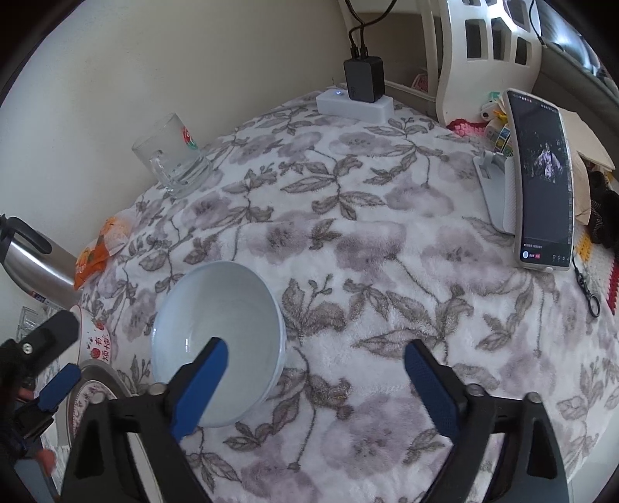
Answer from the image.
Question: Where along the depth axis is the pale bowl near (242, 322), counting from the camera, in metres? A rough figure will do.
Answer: 0.18

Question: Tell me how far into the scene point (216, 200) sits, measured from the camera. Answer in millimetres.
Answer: 275

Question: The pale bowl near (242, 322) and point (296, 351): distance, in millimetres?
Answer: 47

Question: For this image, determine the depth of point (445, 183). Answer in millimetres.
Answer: 209

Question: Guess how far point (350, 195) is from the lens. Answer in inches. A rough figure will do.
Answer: 9

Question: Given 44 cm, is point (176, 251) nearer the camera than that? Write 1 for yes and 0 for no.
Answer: 1

